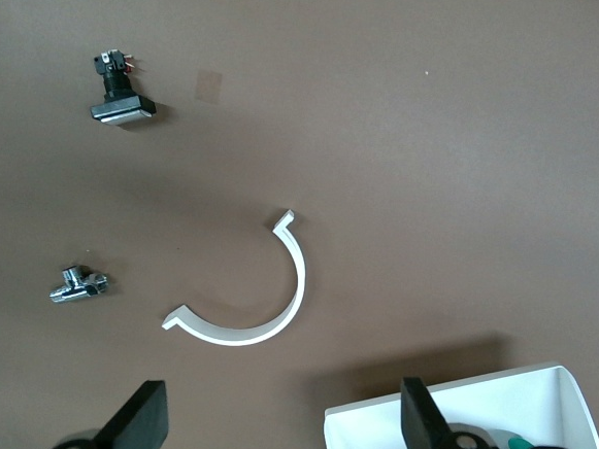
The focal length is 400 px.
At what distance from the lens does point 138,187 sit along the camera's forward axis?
42.8cm

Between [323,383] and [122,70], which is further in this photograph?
[323,383]

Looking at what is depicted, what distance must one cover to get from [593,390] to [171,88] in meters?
0.609

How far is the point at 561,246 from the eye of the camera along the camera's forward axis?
43.5cm

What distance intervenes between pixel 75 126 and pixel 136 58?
94mm

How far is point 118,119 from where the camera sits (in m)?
0.394

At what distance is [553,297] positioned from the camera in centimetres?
45.1

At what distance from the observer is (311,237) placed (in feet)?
1.438

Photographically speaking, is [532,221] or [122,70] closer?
[122,70]

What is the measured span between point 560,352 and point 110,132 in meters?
0.571

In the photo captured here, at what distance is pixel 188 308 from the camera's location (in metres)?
0.460

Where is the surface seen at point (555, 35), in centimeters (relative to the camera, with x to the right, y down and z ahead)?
(24.8, -18.3, 38.2)

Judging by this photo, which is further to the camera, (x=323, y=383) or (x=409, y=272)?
(x=323, y=383)

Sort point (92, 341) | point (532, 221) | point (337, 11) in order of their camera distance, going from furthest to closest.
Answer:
point (92, 341)
point (532, 221)
point (337, 11)

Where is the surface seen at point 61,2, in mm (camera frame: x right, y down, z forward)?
(-223, -208, 385)

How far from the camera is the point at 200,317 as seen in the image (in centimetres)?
46.5

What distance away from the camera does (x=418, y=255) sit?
441mm

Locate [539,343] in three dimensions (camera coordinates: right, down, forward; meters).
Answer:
(0.290, 0.144, 0.466)

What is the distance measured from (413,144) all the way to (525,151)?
0.387 ft

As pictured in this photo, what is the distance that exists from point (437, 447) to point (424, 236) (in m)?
0.352

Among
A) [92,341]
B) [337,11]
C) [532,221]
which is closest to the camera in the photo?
[337,11]

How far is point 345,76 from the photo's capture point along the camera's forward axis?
0.396 m

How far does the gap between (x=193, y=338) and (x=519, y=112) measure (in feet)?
1.425
